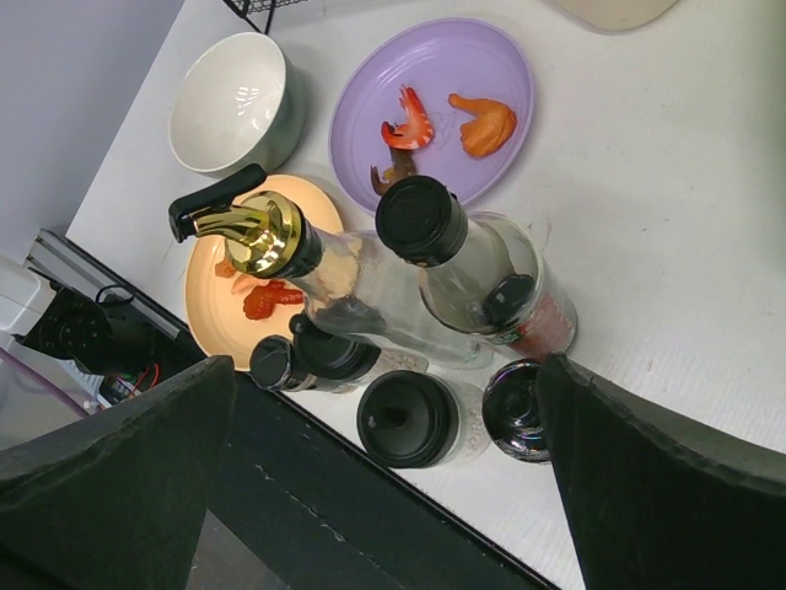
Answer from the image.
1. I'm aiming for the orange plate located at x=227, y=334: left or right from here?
left
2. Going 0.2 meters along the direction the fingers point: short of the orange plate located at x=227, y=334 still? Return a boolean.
True
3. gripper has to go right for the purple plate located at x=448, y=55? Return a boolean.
True
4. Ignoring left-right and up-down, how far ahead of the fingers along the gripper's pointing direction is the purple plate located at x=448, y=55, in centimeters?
40.9
